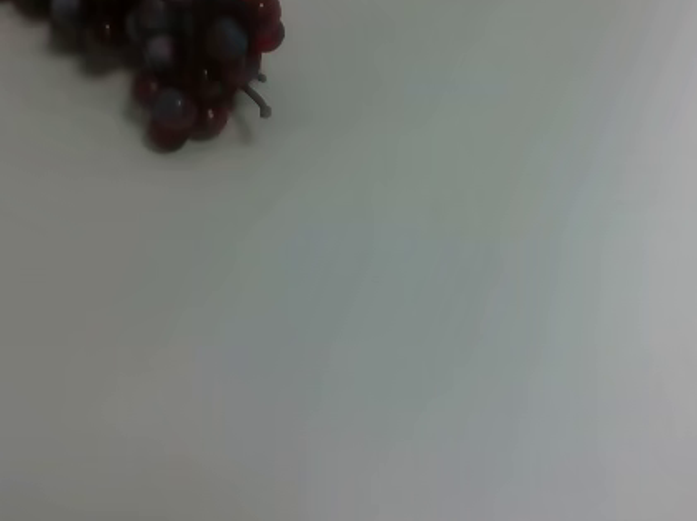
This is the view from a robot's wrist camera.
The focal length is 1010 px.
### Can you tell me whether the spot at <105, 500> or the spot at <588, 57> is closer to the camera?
the spot at <105, 500>

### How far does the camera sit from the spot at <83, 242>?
451mm

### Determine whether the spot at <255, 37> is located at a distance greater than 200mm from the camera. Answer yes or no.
yes

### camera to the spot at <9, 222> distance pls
460mm

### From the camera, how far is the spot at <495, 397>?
400mm

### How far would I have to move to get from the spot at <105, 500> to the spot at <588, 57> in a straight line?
301mm

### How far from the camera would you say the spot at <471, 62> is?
497mm

